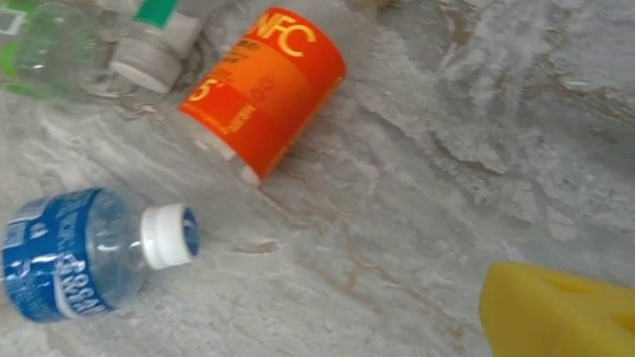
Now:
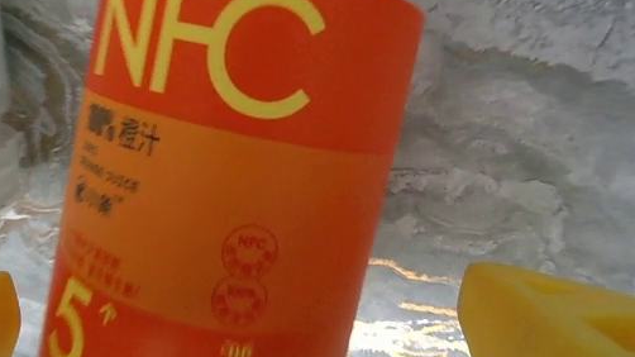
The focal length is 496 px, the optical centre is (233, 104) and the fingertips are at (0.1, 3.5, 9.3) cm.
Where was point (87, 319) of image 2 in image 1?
[211, 87]
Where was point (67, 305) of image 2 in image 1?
[205, 85]
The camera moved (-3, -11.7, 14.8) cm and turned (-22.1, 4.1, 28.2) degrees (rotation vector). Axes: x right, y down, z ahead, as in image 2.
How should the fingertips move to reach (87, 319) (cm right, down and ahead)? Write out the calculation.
In image 1: (211, 87)
Lens distortion: small
With the camera's turn undone = (211, 87) rotated by (22.1, -4.1, -28.2) degrees = (117, -86)
Shift in y = -86 - 319 = -405 px
Pixels from centre = -86 - 104 = -190 px
Depth = (focal length · move down - pixels from centre · move ahead) / shift = (496 · (-11.7) - (-190) · 14.8) / (-405) = (-5803.2 - (-2812)) / (-405) = -2991.2 / (-405) = 7.4 cm
Right of the camera = (x - centre x) · depth / focal length = (87 - 233) · 7.4 / 496 = -2.2 cm
Down from the camera = (y - centre y) · depth / focal length = (319 - 104) · 7.4 / 496 = 3.2 cm
From the fingertips = (right, down, depth) - fingertips = (-2.2, 3.2, 7.4) - (0.1, 3.5, 9.3) = (-2.3, -0.3, -1.9) cm
Would the fingertips close on that exact spot? maybe
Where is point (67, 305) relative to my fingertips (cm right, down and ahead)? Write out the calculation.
In image 1: (205, 85)
Lens distortion: small
With the camera's turn undone = (205, 85) rotated by (22.1, -4.1, -28.2) degrees = (110, -85)
Shift in y = -85 - 305 = -390 px
Pixels from centre = -85 - 104 = -189 px
Depth = (focal length · move down - pixels from centre · move ahead) / shift = (496 · (-11.7) - (-189) · 14.8) / (-390) = (-5803.2 - (-2797.2)) / (-390) = -3006 / (-390) = 7.7 cm
Right of the camera = (x - centre x) · depth / focal length = (67 - 233) · 7.7 / 496 = -2.6 cm
Down from the camera = (y - centre y) · depth / focal length = (305 - 104) · 7.7 / 496 = 3.1 cm
From the fingertips = (right, down, depth) - fingertips = (-2.6, 3.1, 7.7) - (0.1, 3.5, 9.3) = (-2.7, -0.4, -1.6) cm
Would the fingertips close on that exact spot? maybe
